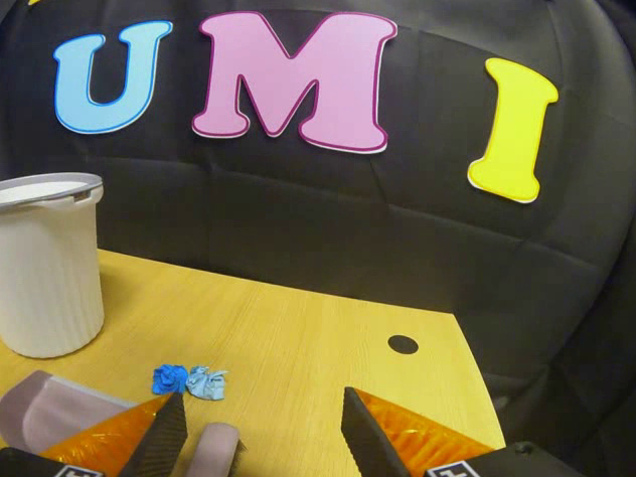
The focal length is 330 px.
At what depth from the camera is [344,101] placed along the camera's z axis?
0.503 metres

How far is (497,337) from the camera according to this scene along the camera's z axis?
0.607 metres

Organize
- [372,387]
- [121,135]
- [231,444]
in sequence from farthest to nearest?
[121,135]
[372,387]
[231,444]

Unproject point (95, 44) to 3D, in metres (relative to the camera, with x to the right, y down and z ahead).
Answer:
(-0.475, -0.543, 0.482)

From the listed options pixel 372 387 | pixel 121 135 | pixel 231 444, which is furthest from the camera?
pixel 121 135

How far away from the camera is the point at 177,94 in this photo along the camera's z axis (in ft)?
1.728

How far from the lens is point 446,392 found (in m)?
0.400

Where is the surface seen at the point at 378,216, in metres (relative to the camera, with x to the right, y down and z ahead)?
(0.109, -0.044, 0.565)

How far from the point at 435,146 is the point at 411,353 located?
39.2 cm

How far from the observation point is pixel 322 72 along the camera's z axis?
0.489 m

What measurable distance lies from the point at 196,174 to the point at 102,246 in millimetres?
357

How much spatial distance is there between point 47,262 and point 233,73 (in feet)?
1.533

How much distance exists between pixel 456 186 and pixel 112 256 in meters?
0.763

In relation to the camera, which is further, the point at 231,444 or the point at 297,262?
the point at 297,262

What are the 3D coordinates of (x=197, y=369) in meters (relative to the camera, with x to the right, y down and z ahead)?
(-0.142, 0.181, 0.341)

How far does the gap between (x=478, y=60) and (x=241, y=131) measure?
0.469m

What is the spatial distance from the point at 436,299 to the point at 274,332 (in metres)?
0.334

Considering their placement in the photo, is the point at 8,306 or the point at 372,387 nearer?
the point at 8,306

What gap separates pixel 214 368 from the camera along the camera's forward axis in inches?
14.97

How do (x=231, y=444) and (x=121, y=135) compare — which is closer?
(x=231, y=444)

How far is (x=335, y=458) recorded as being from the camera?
0.269 meters

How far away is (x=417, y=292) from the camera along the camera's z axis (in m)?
0.611

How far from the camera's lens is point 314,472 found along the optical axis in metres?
0.246
